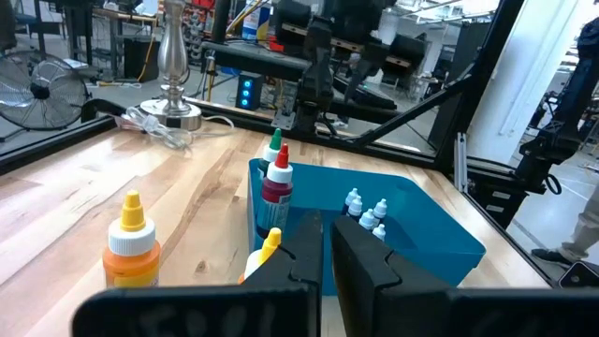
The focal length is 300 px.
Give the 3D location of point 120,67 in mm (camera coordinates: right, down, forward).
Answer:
(-2399, -1369, 3960)

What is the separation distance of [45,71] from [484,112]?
4983mm

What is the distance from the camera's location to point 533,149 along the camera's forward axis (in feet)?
2.666

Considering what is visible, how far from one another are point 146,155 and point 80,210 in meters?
0.188

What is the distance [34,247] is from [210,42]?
104.4cm

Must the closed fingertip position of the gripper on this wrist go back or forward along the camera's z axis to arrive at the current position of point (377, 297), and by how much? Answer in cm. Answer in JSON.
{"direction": "back", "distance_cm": 4.9}

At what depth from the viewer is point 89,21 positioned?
3565mm

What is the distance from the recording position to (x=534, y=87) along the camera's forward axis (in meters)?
3.306

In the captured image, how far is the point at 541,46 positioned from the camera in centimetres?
317.0

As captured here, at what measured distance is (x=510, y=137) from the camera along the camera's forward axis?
11.684ft

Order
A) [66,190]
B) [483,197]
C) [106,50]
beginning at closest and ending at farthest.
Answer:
[66,190]
[483,197]
[106,50]

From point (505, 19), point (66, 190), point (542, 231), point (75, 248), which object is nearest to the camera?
point (75, 248)

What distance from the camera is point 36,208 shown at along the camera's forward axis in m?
0.392

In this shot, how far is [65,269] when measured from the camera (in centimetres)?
31.9

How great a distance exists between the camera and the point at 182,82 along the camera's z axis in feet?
2.414

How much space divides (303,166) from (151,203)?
0.241 m

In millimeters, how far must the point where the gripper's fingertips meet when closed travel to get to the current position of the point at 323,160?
646

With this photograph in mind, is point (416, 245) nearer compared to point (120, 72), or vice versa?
point (416, 245)

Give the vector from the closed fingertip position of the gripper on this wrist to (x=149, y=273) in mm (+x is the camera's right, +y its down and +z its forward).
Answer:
(-115, 51, 97)

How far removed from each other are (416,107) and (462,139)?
146mm

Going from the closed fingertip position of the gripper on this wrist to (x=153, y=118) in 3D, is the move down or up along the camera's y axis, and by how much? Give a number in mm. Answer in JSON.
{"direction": "up", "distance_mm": 136}

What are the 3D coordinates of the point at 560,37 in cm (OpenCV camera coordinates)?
(262.8, -136.2, 305.3)

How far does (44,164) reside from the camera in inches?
19.08

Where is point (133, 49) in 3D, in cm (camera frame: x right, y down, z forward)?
(-221.7, -161.0, 394.4)

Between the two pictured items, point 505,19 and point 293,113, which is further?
point 293,113

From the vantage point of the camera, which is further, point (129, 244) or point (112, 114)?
point (112, 114)

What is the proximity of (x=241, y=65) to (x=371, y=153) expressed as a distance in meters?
0.694
